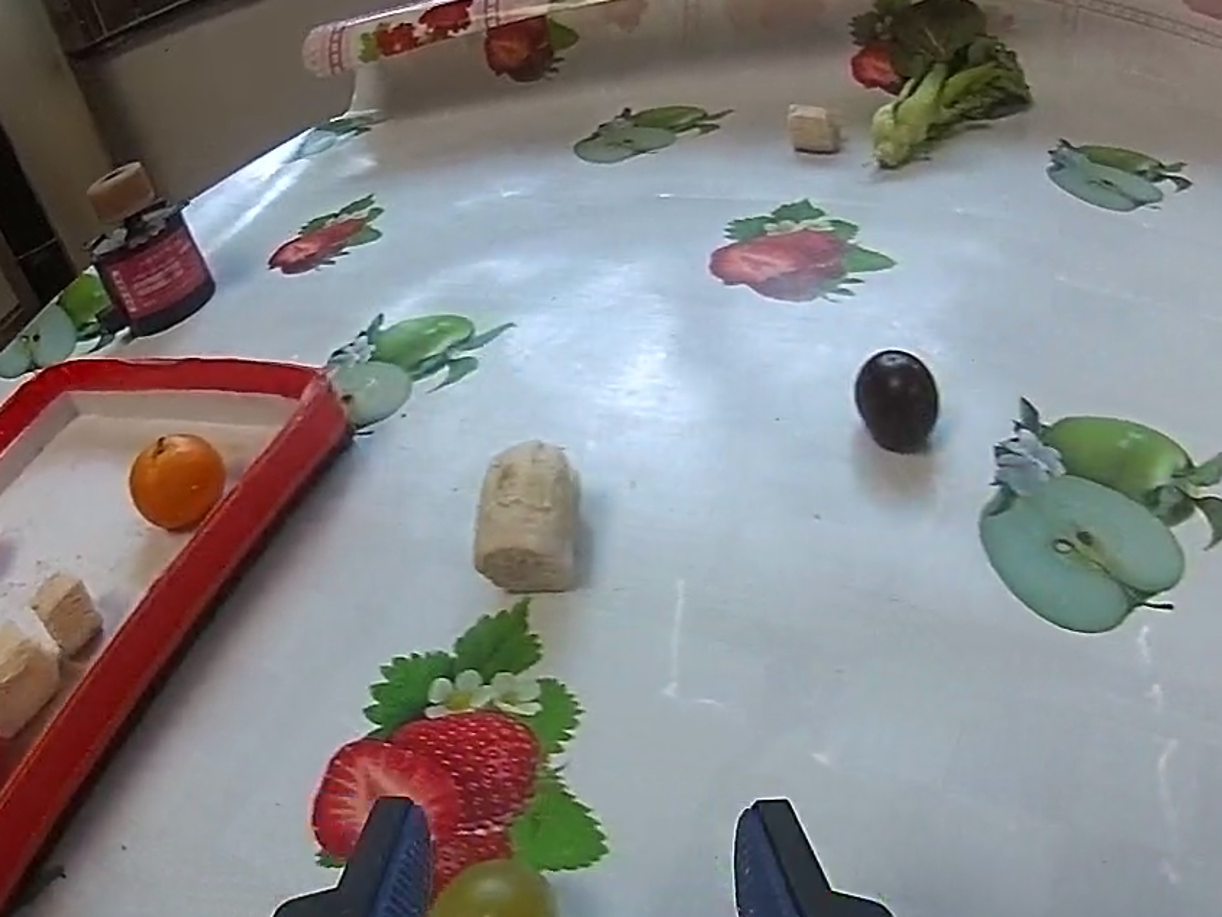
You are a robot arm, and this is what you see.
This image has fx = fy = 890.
Prompt: Making a collage where they overlap and the real depth order is kept, which of the small cork at pixel x=815, y=128 or the cork block at pixel x=529, y=519 goes behind?
Response: the small cork

Prompt: In 'the dark grape at pixel x=898, y=400 is ___ the camera than the small cork at pixel x=815, y=128', which phrase, farther from or closer to, would make the sentence wrong?
Response: farther from

Prompt: If the small cork at pixel x=815, y=128 gets towed away from the middle of the image, which side goes last, right or left?
Response: left

Prompt: Should a gripper that must stay clear of the cork block at pixel x=529, y=519 avoid moving right from the dark grape at pixel x=898, y=400, as seen by the camera?
Response: no

Prompt: Dragging the dark grape at pixel x=898, y=400 to the right in the image: away from the centre or toward the centre?
Response: away from the centre

Prompt: Should the camera swing left or right to bring the small cork at pixel x=815, y=128 toward the centre of the view?
Response: right

